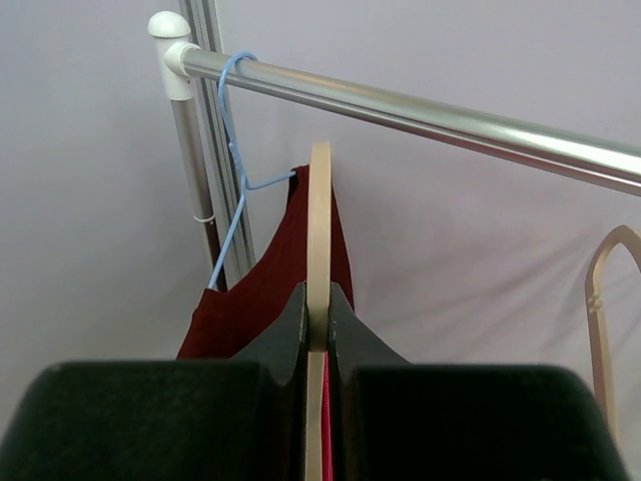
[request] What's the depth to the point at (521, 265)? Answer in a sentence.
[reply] The distance from the camera to the point at (521, 265) is 18.8 in.
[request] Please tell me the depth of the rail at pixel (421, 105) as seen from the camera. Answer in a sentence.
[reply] The rail at pixel (421, 105) is at a depth of 8.2 in.
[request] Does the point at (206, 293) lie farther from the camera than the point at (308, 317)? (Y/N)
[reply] Y
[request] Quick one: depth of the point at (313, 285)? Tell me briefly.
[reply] The depth of the point at (313, 285) is 4.6 in.
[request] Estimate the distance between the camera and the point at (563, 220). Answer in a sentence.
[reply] The point at (563, 220) appears at a camera distance of 16.7 in.
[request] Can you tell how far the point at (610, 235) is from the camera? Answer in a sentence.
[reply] The z-distance from the camera to the point at (610, 235) is 16.0 in.
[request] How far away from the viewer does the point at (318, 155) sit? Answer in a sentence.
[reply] By my estimate, the point at (318, 155) is 5.0 in from the camera.
